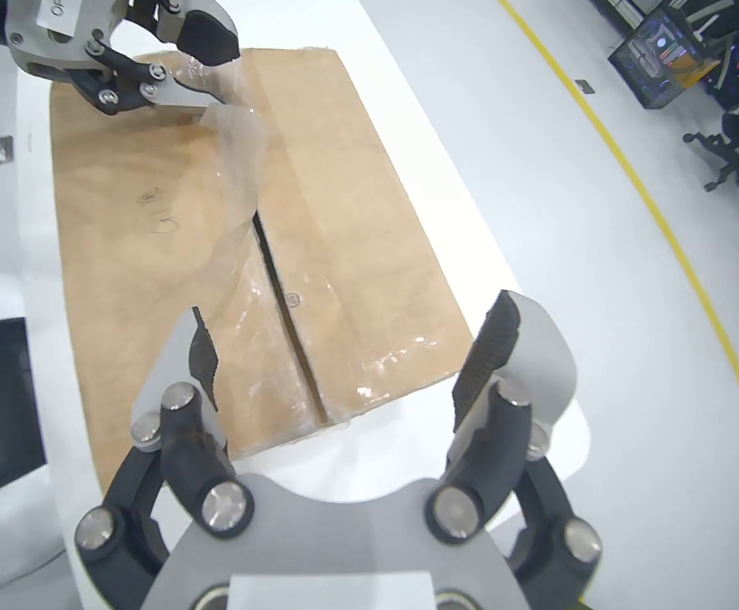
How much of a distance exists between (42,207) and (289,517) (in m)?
0.48

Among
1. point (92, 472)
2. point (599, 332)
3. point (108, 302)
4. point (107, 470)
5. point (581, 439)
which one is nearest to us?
point (107, 470)

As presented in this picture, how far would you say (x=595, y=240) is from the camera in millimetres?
1470

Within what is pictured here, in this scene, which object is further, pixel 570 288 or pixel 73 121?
pixel 570 288

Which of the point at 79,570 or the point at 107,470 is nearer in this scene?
the point at 107,470

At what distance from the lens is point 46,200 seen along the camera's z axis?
1.028ft

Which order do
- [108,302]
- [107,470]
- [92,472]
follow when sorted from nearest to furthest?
[107,470] → [108,302] → [92,472]

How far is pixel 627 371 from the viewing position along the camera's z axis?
1.32 metres

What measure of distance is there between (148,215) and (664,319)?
201.5 cm

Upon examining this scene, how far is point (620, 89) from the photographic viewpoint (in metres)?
1.97

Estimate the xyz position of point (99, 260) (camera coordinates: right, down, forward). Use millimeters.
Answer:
(-169, -28, 171)

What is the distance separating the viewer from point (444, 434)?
0.36 m

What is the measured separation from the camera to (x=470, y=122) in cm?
145.3

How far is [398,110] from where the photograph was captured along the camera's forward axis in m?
0.49

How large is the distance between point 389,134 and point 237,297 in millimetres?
405

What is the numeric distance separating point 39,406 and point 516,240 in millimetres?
1469

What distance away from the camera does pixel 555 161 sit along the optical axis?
1.55 meters

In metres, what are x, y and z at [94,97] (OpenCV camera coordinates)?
(-0.167, -0.126, 0.160)

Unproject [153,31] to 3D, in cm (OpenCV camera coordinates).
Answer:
(-14.6, -18.7, 18.1)

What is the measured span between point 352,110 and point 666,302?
193.4 cm

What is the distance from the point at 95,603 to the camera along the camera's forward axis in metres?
0.23

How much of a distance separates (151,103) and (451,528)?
0.870 feet

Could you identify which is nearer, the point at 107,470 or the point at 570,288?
the point at 107,470
